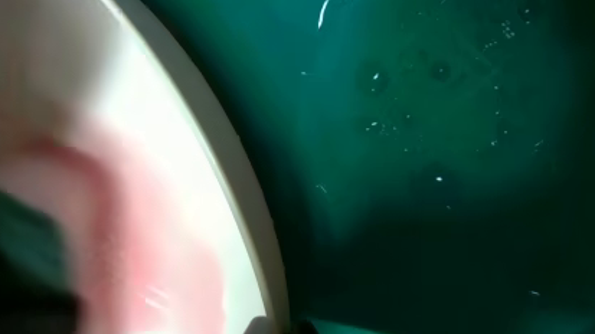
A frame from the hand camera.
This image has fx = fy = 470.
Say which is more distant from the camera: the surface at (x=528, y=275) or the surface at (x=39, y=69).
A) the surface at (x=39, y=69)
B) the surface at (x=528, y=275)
A
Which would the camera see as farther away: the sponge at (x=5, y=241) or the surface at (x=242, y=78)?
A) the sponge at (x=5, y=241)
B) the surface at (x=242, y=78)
A
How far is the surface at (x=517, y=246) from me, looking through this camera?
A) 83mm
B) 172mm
A
